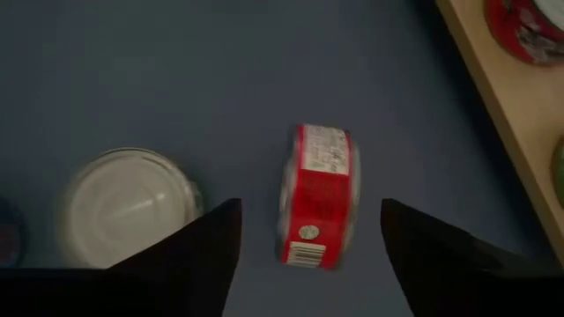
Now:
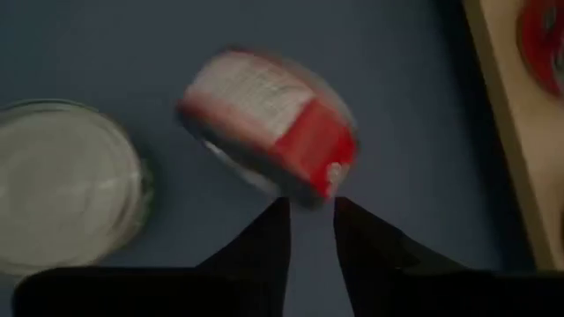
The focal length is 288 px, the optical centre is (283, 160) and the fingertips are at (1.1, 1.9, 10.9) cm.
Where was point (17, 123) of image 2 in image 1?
[103, 168]
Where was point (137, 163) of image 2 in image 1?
[189, 186]
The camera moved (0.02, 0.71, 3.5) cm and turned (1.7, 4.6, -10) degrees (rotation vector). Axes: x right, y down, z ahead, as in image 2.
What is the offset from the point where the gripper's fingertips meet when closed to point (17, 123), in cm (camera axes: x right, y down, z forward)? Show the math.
Same point in image 1: (103, 168)
Lens distortion: small
Corrected for the turn = (103, 168) rotated by (-1.7, -4.6, 10) degrees = (70, 142)
Shift in x = 70 - 17 = 53 px
Pixels from centre = 70 - 283 = -213 px
Depth = (focal length * move right - pixels from centre * move ahead) / shift = (288 * 0.02 - (-213) * 3.5) / 53 = (5.76 - (-745.5)) / 53 = 751.26 / 53 = 14.2 cm
Right of the camera ≈ -13.3 cm
Down from the camera ≈ -1.8 cm
From the fingertips = (right, down, depth) - fingertips = (-13.3, -1.8, 14.2) - (1.1, 1.9, 10.9) = (-14.4, -3.7, 3.3) cm
Would the fingertips close on that exact spot? no
